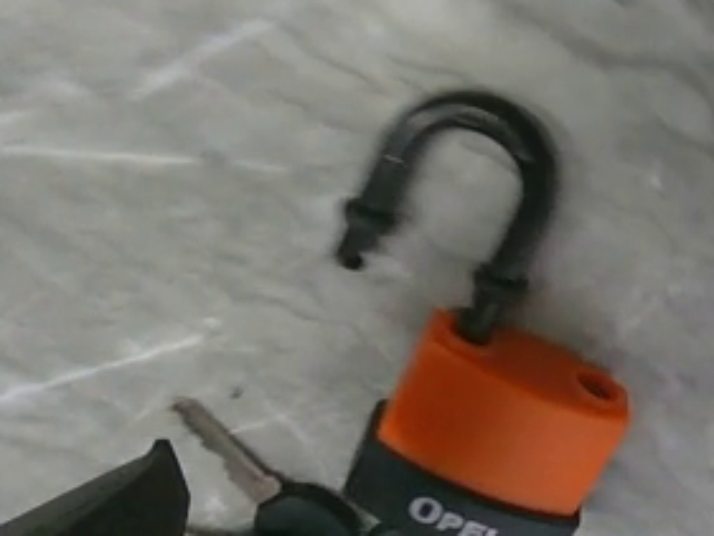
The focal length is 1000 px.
Of the surface at (529, 415) and the surface at (369, 359), the one with the larger depth is the surface at (369, 359).
Between the surface at (156, 268) and the surface at (697, 69), the greater distance from the camera belongs to the surface at (156, 268).
Measured point to point, the surface at (369, 359) and the surface at (402, 463) are 2.5 cm apart.
From the viewpoint of this photo, the surface at (687, 491) is 20.7 cm away.
